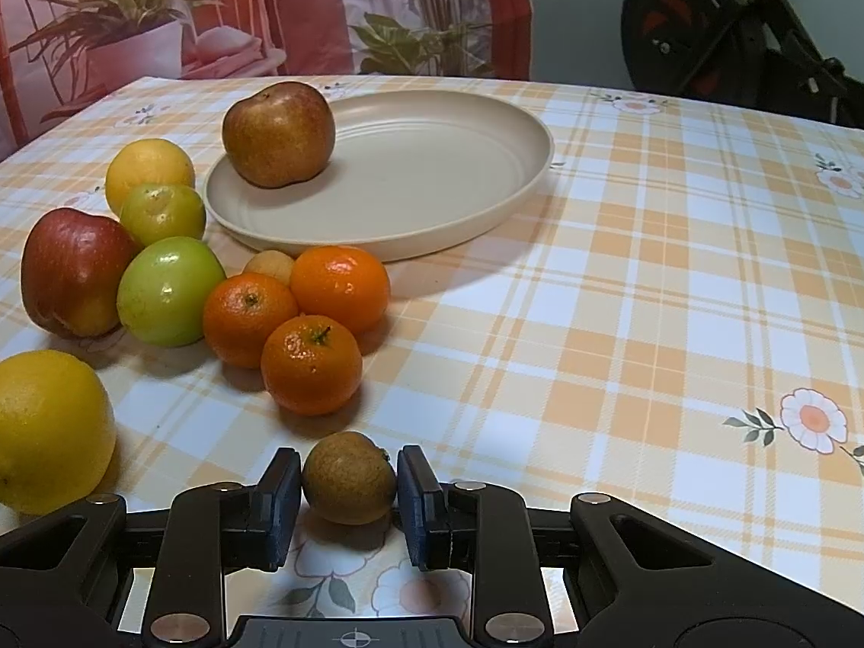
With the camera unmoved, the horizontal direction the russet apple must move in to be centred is right.
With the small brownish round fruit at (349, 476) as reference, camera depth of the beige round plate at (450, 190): farther.
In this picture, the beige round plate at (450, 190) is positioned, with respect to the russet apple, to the right.
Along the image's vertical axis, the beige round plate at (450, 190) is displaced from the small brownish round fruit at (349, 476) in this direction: up.
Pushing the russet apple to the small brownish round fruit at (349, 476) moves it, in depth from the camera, closer
